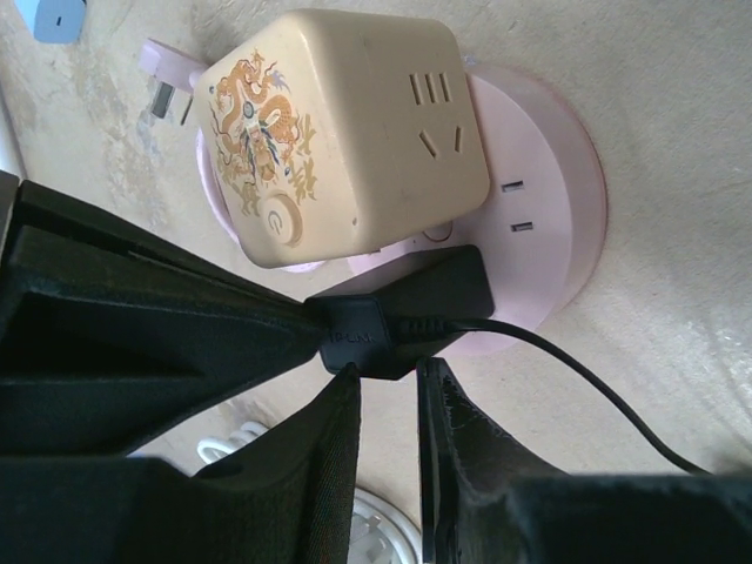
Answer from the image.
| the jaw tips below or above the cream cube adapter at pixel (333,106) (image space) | below |
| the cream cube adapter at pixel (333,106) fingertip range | 3.0 inches |
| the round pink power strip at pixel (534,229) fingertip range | 2.3 inches |
